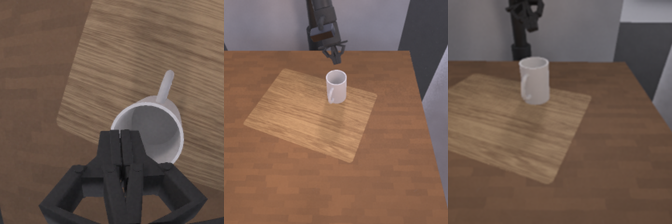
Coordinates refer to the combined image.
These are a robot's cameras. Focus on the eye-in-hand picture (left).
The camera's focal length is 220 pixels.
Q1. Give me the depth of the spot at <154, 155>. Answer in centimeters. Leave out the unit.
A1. 27.4

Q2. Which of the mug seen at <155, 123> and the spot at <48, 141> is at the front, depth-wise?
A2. mug seen at <155, 123>

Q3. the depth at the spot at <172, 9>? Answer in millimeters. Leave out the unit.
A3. 293

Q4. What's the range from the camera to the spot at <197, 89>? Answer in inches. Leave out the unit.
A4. 11.8

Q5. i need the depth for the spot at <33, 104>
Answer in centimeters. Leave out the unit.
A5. 37.6

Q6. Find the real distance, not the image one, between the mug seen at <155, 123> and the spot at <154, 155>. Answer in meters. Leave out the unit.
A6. 0.058

